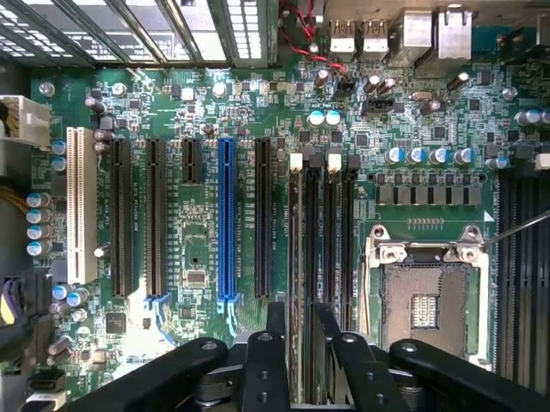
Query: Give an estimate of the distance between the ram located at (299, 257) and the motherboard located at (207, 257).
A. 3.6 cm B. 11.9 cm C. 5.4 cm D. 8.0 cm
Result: C
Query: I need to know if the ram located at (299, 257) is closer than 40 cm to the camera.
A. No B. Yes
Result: B
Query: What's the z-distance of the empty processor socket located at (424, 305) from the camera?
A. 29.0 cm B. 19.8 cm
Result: B
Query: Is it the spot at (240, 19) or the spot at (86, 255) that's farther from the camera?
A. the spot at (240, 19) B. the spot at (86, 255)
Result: B
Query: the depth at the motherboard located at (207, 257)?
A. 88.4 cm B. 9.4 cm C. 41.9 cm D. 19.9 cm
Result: D
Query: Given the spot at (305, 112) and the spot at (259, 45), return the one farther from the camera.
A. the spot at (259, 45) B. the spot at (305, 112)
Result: B
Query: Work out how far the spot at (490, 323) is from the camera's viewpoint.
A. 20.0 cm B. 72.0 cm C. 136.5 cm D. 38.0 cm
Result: A
